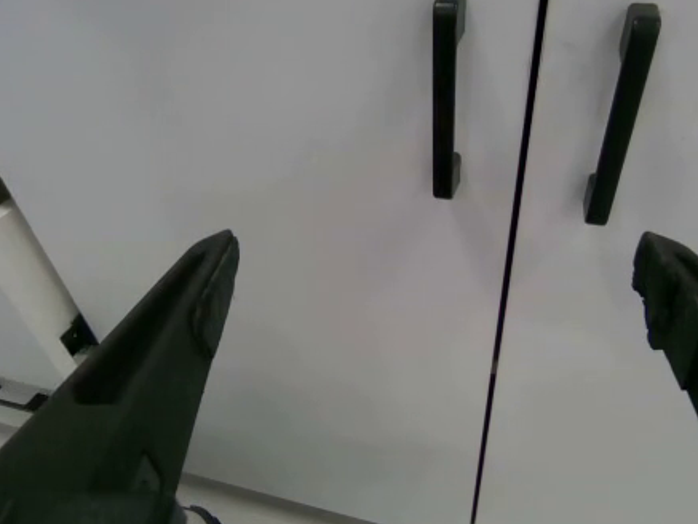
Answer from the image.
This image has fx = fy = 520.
Is it more than 0.7 meters from the camera to the point at (x=240, y=350)?
a) No
b) Yes
a
Tell me how far into the scene the point at (x=329, y=401) sits, measured from the camera.
a) 0.720 meters
b) 1.082 meters
c) 0.480 meters
d) 0.319 meters
c
What's the straight distance from the point at (x=43, y=51) over to the point at (x=491, y=48)?
a) 0.272 meters
b) 0.189 meters
a
The point at (x=626, y=222) or the point at (x=208, y=267), which one's closer?
a) the point at (x=208, y=267)
b) the point at (x=626, y=222)
a
